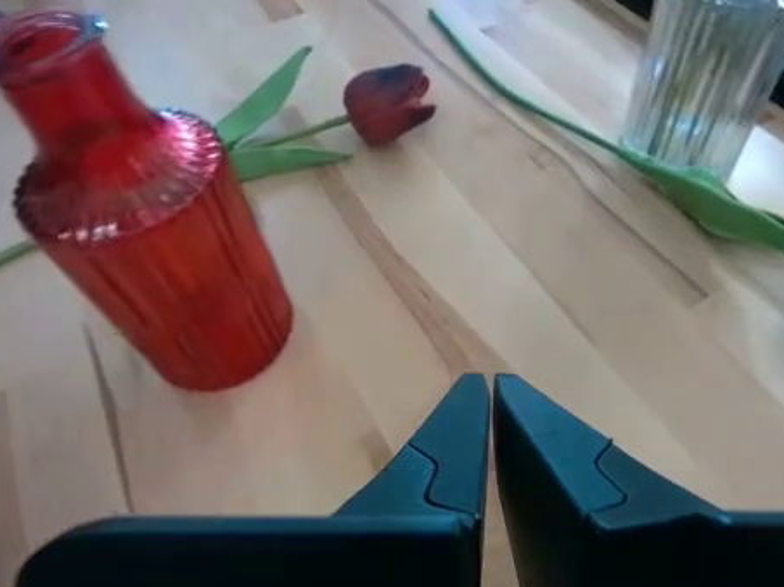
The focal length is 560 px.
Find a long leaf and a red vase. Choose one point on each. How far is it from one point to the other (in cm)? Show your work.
Long leaf: at (260, 106), depth: about 29.1 cm
Red vase: at (132, 206), depth: about 14.8 cm
Offset across the image: about 7.9 cm
Depth offset = 29.1 - 14.8 = 14.3 cm
Straight-line distance = sqrt(offset across the image^2 + depth offset^2) = sqrt(7.9^2 + 14.3^2) = 16.3 cm
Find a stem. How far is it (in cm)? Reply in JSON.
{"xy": [340, 120], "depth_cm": 29.5}
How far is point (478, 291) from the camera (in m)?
0.239
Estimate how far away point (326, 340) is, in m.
0.228
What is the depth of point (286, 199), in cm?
27.5
